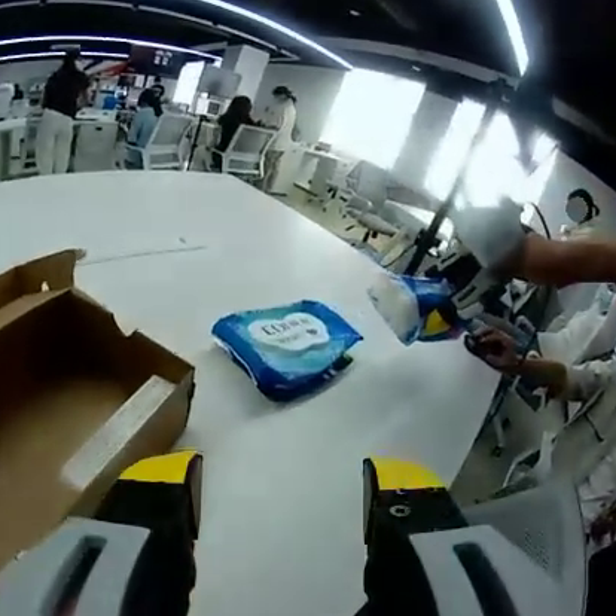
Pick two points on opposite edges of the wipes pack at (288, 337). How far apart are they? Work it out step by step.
True span ≈ 12.1 cm
Endpoints: (264, 309), (326, 381)
Span in the image = √((326 − 264)² + (381 − 309)²) = 95 px
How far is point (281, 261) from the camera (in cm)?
63.0
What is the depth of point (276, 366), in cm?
32.0
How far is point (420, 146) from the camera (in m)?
3.546
